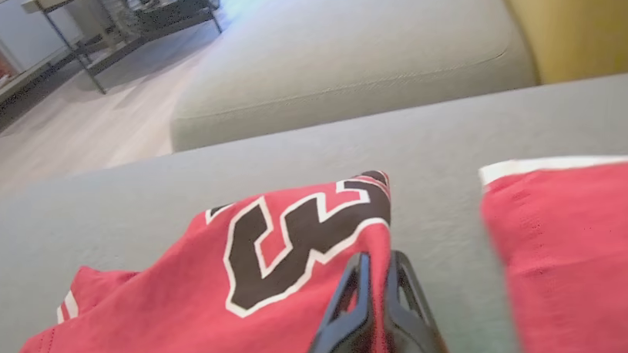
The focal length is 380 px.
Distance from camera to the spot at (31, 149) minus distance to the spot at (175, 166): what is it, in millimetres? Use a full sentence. Relative to the camera, the spot at (31, 149) is deeper than the spot at (175, 166) by 1421 mm.
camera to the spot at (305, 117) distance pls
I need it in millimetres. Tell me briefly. The depth of the spot at (305, 117) is 558 mm.
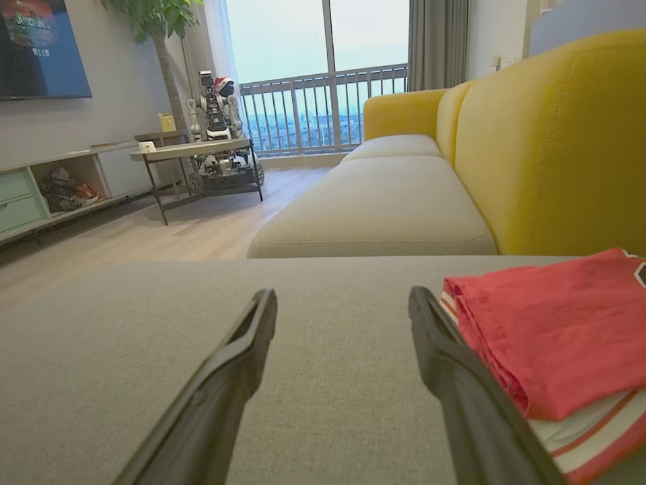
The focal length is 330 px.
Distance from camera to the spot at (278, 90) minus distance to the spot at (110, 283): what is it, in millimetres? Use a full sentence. Relative to the camera, the spot at (278, 90) is deeper than the spot at (110, 283) by 3533 mm.
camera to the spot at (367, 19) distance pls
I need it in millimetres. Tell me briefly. The depth of the spot at (367, 19) is 3583 mm.
